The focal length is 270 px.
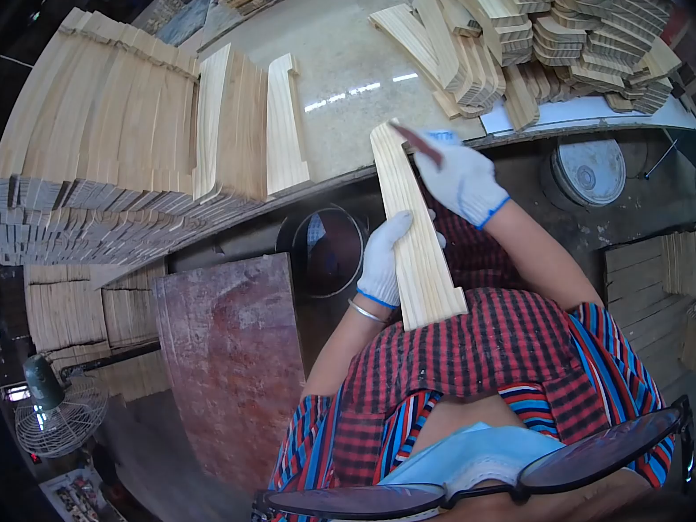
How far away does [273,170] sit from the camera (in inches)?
16.76

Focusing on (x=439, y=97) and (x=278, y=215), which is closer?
(x=439, y=97)

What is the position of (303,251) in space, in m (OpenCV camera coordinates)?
(-0.165, -0.034, 0.997)

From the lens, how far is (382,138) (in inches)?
14.68

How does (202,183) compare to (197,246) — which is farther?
(197,246)

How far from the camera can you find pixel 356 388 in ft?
0.817

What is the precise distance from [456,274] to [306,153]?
1.020ft

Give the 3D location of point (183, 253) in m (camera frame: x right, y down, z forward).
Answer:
(-0.952, -0.041, 1.373)

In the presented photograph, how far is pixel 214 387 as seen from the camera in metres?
0.763

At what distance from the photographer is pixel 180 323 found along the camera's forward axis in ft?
2.659

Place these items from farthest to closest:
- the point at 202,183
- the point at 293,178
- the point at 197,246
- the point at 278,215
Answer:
the point at 197,246 → the point at 278,215 → the point at 293,178 → the point at 202,183

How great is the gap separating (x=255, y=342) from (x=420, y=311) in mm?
543

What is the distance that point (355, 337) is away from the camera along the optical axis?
1.162ft

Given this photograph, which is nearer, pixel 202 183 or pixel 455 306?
pixel 455 306

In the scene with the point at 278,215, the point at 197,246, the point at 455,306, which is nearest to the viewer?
the point at 455,306

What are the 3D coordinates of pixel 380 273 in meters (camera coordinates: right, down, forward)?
(0.040, 0.016, 0.333)

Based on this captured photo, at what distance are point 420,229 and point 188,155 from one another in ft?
1.208

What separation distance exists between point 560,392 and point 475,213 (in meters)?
0.209

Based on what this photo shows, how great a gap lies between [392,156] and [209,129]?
279 mm

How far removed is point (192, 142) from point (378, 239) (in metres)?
0.339

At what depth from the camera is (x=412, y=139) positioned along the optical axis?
0.304 meters

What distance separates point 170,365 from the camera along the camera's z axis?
844 millimetres

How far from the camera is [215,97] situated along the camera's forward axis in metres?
0.339
